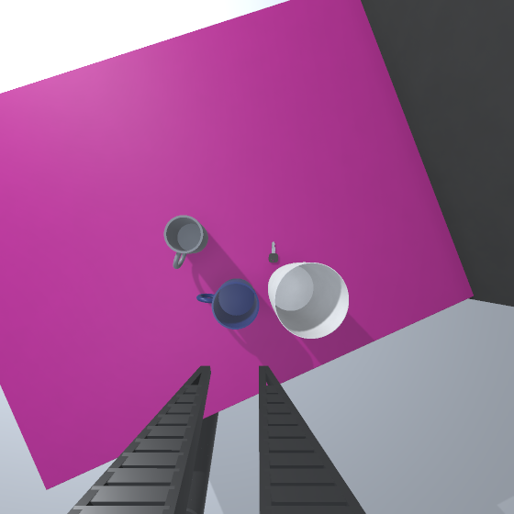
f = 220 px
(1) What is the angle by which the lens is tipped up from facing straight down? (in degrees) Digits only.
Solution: 4
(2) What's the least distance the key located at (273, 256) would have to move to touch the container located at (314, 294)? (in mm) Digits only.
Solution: 15
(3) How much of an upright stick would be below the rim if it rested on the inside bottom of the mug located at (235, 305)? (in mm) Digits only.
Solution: 88
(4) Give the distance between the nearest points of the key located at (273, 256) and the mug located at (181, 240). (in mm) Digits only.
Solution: 151
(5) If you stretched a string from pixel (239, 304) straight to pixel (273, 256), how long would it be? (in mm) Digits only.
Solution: 143
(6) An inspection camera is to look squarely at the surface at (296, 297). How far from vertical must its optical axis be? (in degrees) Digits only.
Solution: 0
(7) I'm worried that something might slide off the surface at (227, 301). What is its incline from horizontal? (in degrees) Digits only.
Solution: 0
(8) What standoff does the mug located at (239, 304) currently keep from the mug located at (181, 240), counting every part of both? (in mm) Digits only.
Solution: 72
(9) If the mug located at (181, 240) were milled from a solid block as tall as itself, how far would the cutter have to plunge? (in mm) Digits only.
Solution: 72
